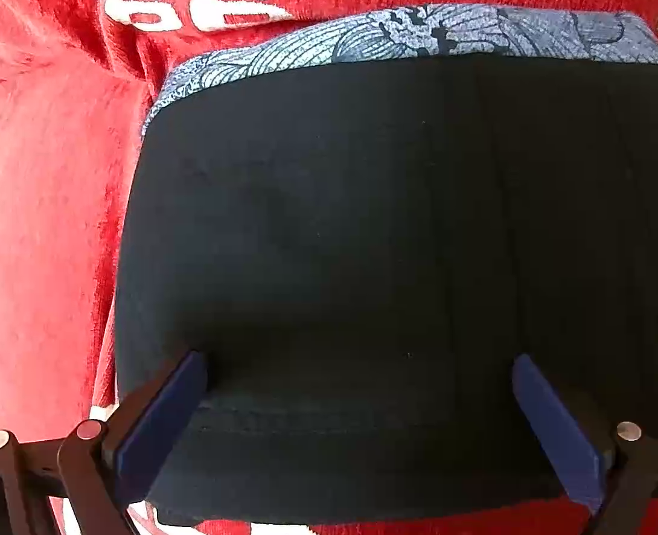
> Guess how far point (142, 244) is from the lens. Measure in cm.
Looks like 13.1 centimeters.
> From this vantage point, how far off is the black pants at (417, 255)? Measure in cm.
The camera is 11.1 centimeters from the black pants at (417, 255).
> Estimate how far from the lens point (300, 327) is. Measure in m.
Roughly 0.113 meters from the viewpoint.
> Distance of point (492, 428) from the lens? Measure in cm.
Roughly 9.8 centimeters.
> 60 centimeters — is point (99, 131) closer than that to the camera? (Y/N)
Y
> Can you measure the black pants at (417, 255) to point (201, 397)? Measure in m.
Around 0.081 meters, point to point.
